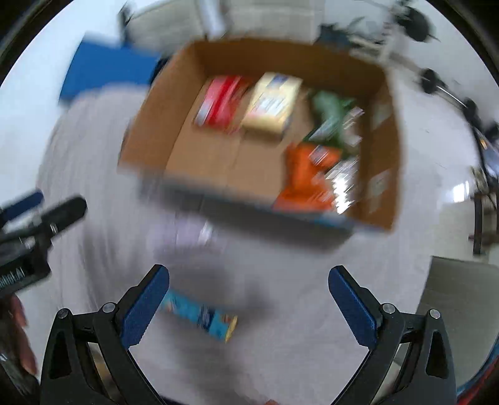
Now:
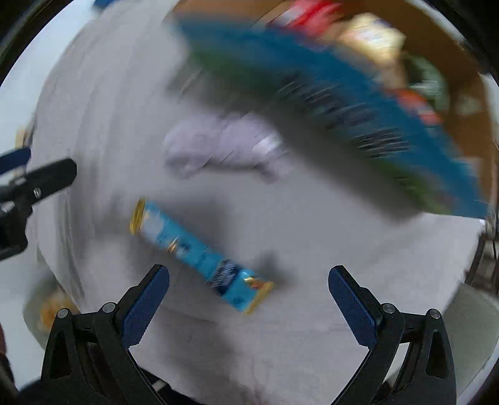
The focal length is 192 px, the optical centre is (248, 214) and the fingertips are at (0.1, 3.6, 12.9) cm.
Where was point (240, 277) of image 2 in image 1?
[215, 316]
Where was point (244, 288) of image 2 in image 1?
[220, 323]
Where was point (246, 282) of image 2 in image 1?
[220, 319]
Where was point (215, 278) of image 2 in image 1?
[199, 319]
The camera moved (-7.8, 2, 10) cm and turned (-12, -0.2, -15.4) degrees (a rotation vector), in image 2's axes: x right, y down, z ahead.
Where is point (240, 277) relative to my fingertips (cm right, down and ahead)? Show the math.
Same point in image 1: (215, 316)
Lens distortion: too large to triangulate
Depth by eye ≈ 19.2 cm
Right of the camera ≈ -0.8 cm
Down from the camera ≈ 6.6 cm
From the fingertips = (right, down, depth) - fingertips = (-0.8, 6.6, 19.2) - (0.1, 3.6, 12.9) = (-0.9, 3.0, 6.3) cm
Would closing now pinch that exact spot? no
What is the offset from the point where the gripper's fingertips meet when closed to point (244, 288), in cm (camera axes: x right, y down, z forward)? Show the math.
Same point in image 1: (220, 323)
Lens distortion: too large to triangulate
Depth by eye ≈ 19.0 cm
Right of the camera ≈ -0.5 cm
Down from the camera ≈ 7.7 cm
From the fingertips = (right, down, depth) - fingertips = (-0.5, 7.7, 19.0) - (0.1, 3.6, 12.9) = (-0.6, 4.1, 6.1) cm
Would closing now pinch that exact spot? no
